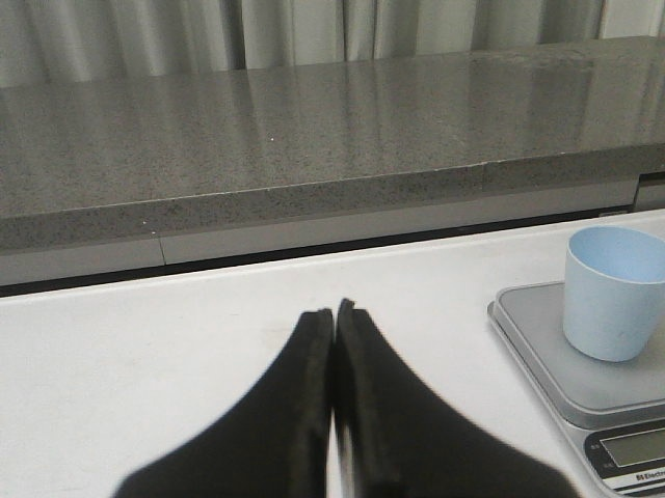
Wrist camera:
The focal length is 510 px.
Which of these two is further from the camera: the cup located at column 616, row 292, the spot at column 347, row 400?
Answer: the cup located at column 616, row 292
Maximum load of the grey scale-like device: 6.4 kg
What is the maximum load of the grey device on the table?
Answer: Its maximum load is 6.4 kg.
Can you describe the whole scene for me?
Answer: A white table fills the foreground, with a light blue cup sitting on a grey device that looks like a digital scale at the right. Dark gripper fingers reach in from the bottom of the view. Behind the table is a speckled grey stone surface, with pale vertical folds or panels at the back.
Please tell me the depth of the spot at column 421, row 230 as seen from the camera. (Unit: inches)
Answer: 24.7 inches
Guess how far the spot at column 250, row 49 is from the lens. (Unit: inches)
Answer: 42.8 inches
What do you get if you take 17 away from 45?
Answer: The result is 28.
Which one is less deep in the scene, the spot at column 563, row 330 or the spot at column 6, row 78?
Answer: the spot at column 563, row 330
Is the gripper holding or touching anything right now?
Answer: No, the gripper doesn't appear to be holding or touching anything.
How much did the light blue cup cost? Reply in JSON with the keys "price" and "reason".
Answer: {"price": null, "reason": "The photo doesn't show what the cup cost, so I can't tell."}
